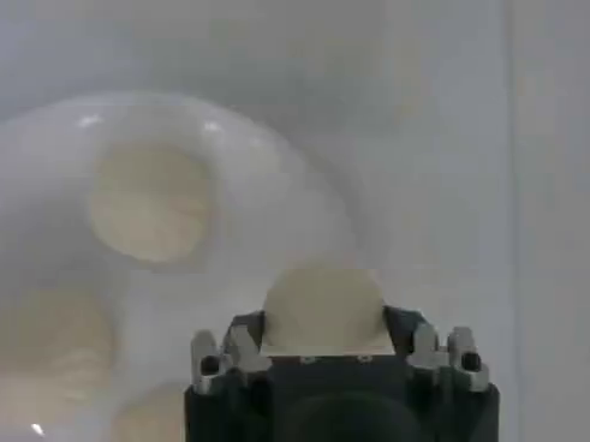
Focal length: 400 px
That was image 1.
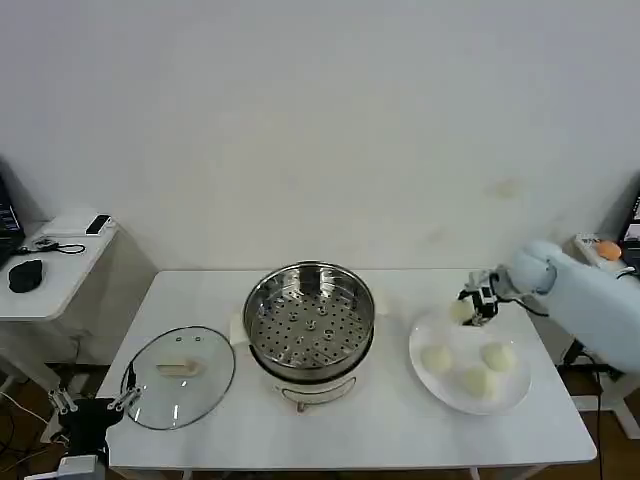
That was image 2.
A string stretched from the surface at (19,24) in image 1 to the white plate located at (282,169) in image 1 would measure 189 millimeters.
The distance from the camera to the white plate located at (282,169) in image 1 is 290 millimeters.
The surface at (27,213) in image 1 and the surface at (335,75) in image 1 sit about 239 millimeters from each other.
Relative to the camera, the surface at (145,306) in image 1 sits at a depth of 270 millimeters.
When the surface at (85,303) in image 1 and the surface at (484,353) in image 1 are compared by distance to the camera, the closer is the surface at (85,303) in image 1.
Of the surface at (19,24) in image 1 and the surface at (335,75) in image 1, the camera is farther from the surface at (335,75) in image 1.
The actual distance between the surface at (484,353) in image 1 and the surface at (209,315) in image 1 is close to 253 millimeters.
